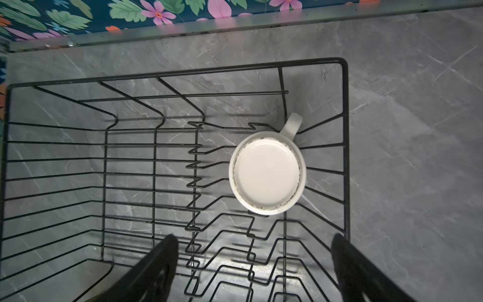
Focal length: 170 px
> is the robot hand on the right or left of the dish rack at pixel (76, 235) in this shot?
right
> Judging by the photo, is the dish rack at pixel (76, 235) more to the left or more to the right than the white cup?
left
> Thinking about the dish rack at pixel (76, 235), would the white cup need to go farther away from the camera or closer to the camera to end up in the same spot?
farther
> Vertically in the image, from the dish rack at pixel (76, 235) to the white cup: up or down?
up
